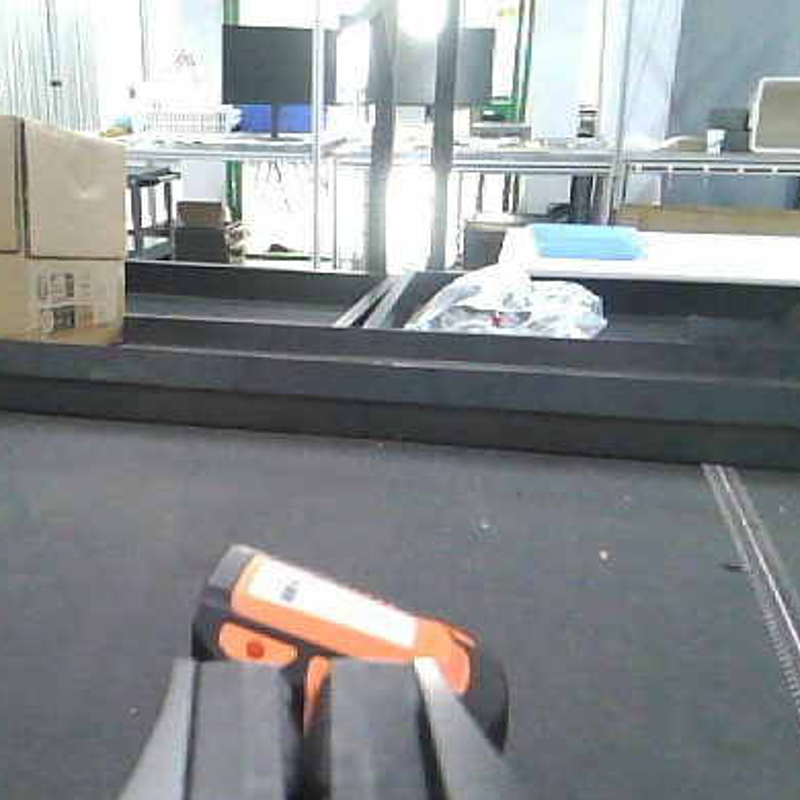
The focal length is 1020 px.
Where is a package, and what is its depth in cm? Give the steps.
Location: (497, 298)
Endpoints: (435, 297), (601, 305)
Size in pixels = sqrt((601 - 435)^2 + (305 - 297)^2) = 166 px
Physical size: about 27.5 cm
Distance = focal length * physical size / size in pixels = 1020 * 27.5 / 166 = 169.0 cm
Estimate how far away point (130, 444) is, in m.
0.99
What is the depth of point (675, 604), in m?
0.69
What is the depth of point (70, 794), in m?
0.51
